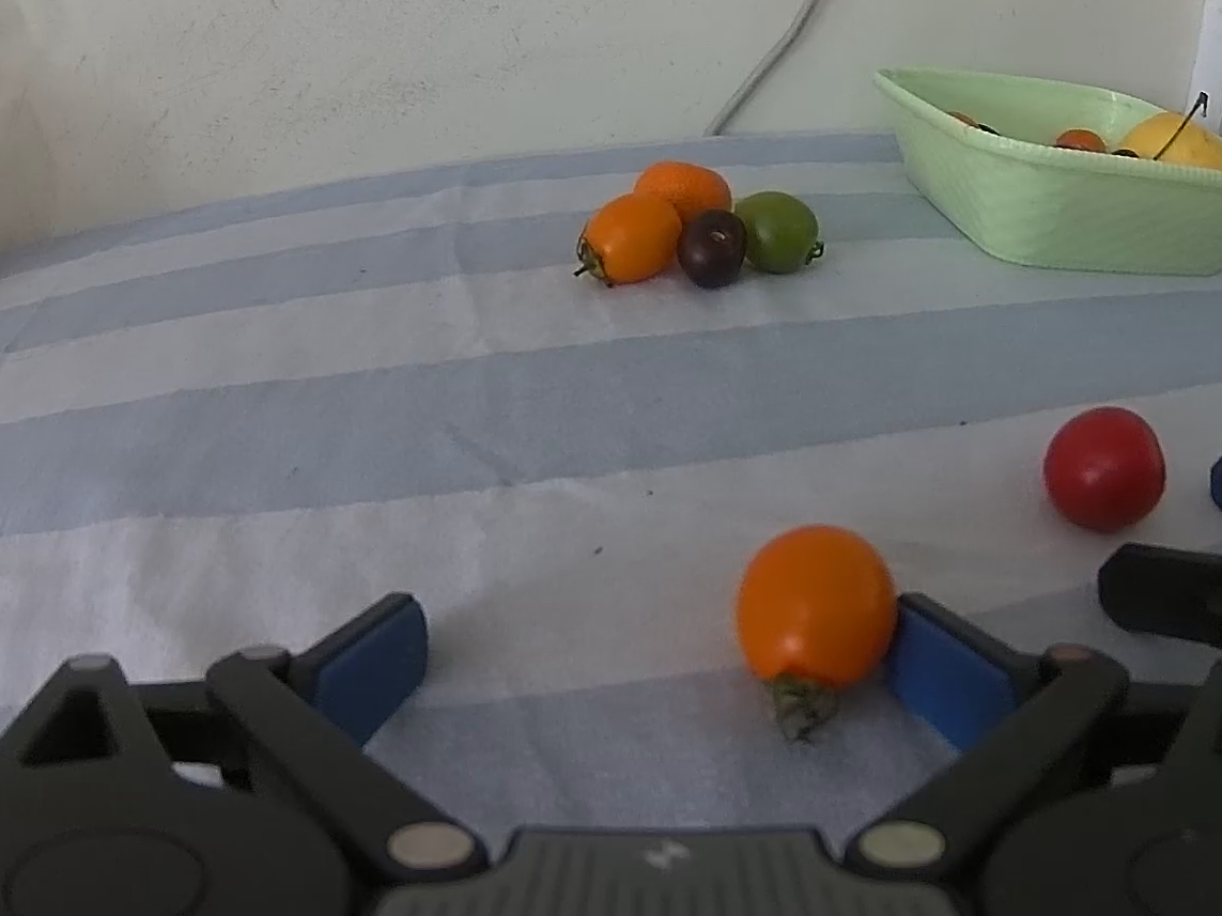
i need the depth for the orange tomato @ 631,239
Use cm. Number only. 26.4
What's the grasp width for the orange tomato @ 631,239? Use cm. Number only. 3.2
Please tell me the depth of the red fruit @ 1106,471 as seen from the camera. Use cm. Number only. 16.3
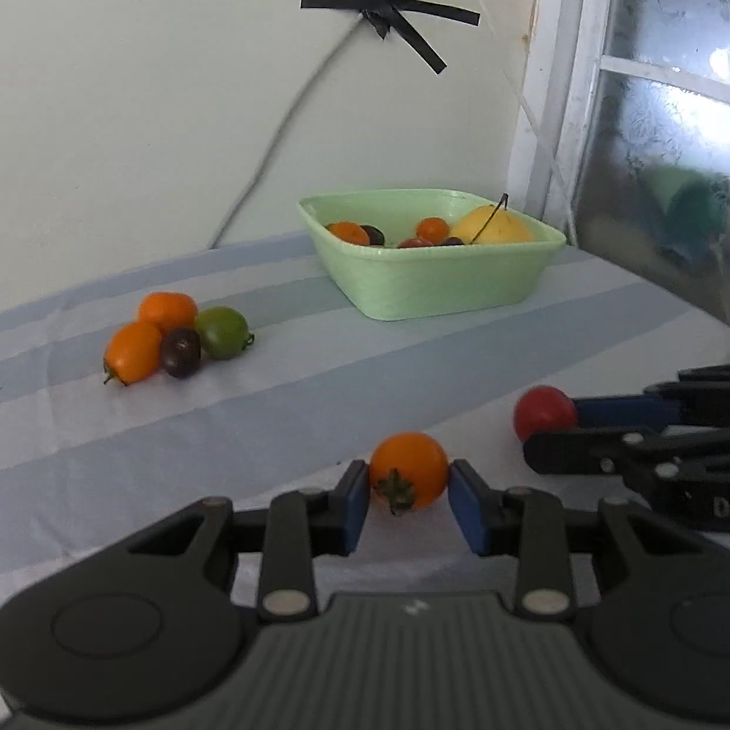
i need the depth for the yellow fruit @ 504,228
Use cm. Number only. 27.9
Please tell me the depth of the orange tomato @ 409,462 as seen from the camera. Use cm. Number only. 14.2
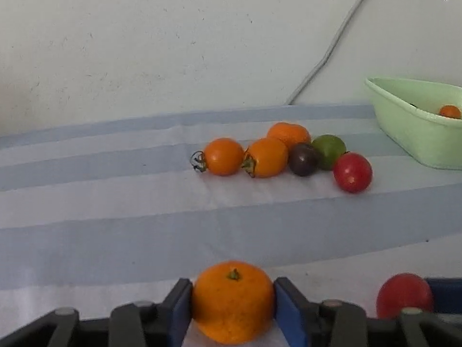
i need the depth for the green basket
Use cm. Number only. 28.2
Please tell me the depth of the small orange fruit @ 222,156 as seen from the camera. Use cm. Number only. 26.6
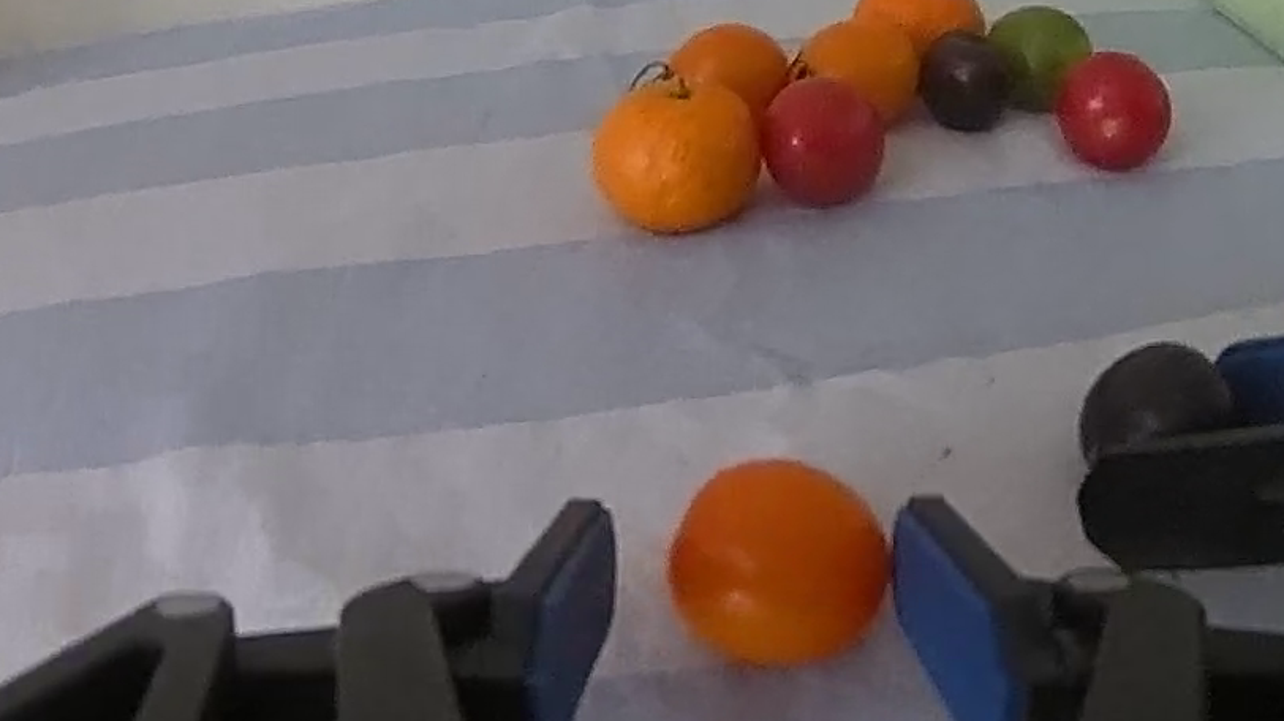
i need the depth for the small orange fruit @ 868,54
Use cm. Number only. 29.7
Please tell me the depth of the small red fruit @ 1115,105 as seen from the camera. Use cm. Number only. 27.5
